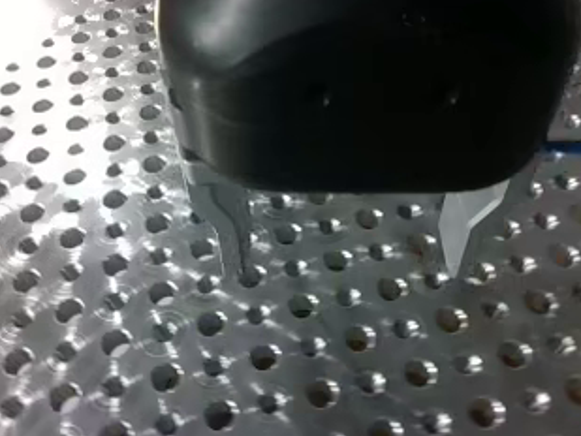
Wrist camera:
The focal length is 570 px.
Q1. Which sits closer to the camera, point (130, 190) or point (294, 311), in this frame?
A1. Point (294, 311)

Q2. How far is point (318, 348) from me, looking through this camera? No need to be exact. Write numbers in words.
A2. Seven inches

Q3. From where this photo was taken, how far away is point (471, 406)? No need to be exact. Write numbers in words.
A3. Six inches

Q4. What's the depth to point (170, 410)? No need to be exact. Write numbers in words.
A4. Six inches

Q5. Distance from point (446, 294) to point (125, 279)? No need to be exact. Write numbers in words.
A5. Four inches

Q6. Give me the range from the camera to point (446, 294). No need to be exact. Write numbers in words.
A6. Seven inches

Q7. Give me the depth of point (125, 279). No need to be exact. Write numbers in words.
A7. Seven inches

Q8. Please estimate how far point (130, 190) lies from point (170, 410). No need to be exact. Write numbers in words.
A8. Three inches

